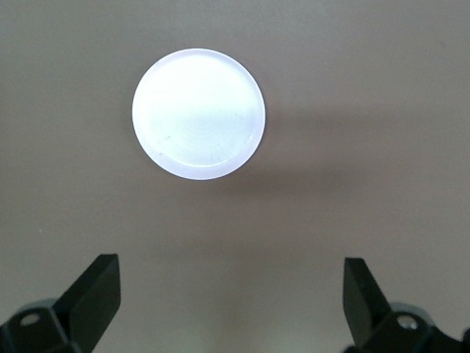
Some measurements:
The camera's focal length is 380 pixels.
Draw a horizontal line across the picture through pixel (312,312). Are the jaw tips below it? no
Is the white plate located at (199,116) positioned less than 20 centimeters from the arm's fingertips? no
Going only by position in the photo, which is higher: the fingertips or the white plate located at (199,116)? the white plate located at (199,116)
